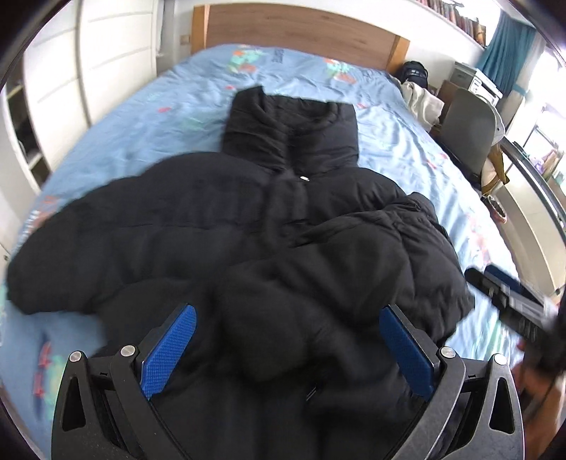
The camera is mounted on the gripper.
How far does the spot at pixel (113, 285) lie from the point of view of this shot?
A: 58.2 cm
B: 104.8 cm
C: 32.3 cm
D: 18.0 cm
D
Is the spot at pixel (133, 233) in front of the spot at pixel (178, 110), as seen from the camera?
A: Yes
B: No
A
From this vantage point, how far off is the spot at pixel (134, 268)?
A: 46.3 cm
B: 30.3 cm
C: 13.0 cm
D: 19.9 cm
D
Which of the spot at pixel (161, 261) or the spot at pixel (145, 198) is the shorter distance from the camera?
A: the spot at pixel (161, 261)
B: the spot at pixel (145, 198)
A
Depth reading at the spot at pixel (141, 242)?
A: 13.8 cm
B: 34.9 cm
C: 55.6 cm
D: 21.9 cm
D
